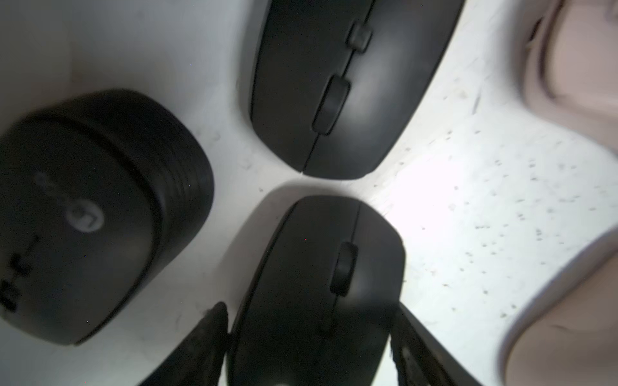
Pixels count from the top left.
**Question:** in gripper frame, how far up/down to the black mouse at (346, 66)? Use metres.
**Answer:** up 0.089m

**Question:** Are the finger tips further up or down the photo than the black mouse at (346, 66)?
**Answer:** down

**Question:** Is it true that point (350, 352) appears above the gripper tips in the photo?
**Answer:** no

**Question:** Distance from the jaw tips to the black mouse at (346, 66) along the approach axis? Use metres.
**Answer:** 0.012m

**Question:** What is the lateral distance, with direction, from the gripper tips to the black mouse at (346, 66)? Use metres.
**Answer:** right 0.012m

